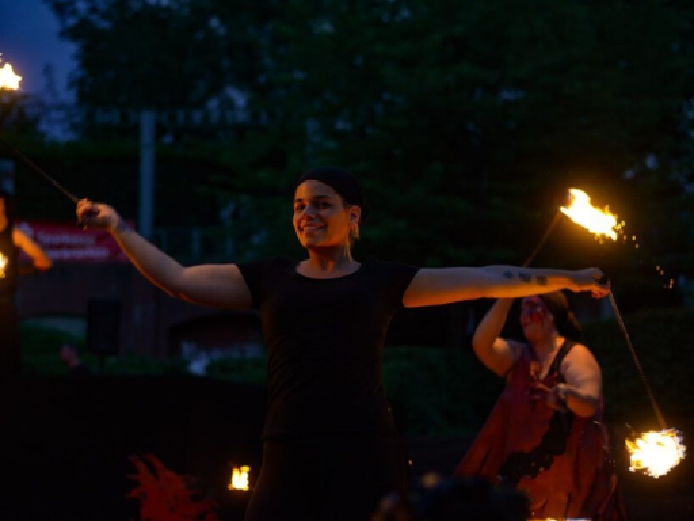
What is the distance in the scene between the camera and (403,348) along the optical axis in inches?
736

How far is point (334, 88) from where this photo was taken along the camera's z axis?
18.4 metres

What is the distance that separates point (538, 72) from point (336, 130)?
3821 mm

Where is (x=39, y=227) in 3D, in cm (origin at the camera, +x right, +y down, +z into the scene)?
(-934, -101, 3112)

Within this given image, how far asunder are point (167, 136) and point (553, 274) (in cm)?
3623

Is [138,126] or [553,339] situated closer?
[553,339]

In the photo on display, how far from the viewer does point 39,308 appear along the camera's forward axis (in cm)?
3106

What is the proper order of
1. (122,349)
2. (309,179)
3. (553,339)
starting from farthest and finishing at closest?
(122,349)
(553,339)
(309,179)

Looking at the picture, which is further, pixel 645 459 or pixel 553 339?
pixel 553 339

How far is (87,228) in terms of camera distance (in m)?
3.56

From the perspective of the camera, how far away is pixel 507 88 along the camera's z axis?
17.3 metres

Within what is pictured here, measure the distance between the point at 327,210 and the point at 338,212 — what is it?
47 millimetres

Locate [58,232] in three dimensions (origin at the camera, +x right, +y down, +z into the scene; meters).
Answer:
(-8.82, -0.85, 31.33)

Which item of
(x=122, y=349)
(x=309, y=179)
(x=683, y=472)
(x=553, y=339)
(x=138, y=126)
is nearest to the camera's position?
(x=309, y=179)

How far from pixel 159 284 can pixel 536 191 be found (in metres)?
14.2

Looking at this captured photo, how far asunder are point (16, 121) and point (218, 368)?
15855 millimetres

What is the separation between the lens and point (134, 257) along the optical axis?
3565 mm

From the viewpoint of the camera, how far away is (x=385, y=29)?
18.2m

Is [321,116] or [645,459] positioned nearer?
[645,459]

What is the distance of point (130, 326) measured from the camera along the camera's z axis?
31018 millimetres

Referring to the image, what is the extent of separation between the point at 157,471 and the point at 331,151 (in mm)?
11715

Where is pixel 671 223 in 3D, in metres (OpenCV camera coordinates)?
(5.24, -0.60, 16.80)

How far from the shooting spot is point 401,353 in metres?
18.2
